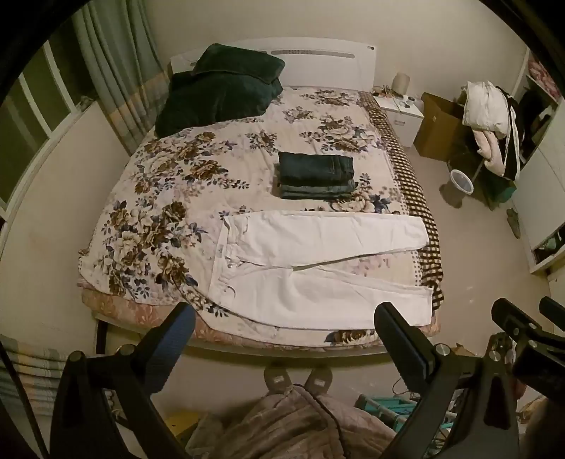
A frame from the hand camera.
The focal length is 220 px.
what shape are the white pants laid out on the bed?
they're spread out in a sideways v shape, with the two legs pointing to the right.

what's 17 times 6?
it's 102

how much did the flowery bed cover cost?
i can't tell what it cost from a photo.

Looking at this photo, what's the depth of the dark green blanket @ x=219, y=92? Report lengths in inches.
45.7 in

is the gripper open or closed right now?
it's open

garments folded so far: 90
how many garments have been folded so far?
90 garments have been folded so far.

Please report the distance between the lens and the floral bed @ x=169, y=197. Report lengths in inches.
37.4 in

